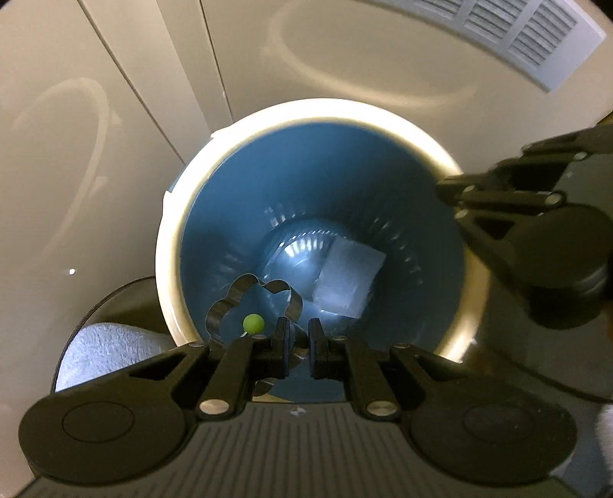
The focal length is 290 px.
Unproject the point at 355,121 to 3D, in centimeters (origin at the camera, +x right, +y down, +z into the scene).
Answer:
(5.3, -12.9, 25.1)

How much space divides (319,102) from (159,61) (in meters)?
0.167

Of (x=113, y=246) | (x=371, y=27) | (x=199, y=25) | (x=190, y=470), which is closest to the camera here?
(x=190, y=470)

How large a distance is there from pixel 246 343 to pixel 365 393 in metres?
0.050

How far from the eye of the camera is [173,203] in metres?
0.238

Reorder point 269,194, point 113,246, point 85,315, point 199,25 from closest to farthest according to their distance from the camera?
point 199,25, point 85,315, point 113,246, point 269,194

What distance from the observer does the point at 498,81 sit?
0.162 meters

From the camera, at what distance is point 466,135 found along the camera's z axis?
247 millimetres

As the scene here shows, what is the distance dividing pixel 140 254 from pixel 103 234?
0.252 feet

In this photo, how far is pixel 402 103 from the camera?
0.239m

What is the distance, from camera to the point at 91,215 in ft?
0.649

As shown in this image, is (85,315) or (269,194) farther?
(269,194)

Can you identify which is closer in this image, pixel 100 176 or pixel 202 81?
pixel 100 176

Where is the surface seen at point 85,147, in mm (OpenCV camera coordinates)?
(-170, -85, 165)

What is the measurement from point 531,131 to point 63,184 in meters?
0.413

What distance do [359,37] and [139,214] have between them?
0.909 ft

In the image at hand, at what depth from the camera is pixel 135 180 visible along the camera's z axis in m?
0.252

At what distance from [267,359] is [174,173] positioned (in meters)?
0.304

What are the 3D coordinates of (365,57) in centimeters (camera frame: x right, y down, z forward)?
(5.5, -16.8, 19.6)

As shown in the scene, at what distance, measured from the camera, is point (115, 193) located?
0.224 m

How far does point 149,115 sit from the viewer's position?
237 mm

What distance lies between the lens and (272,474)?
4.0cm

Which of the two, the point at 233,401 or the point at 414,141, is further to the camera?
the point at 414,141
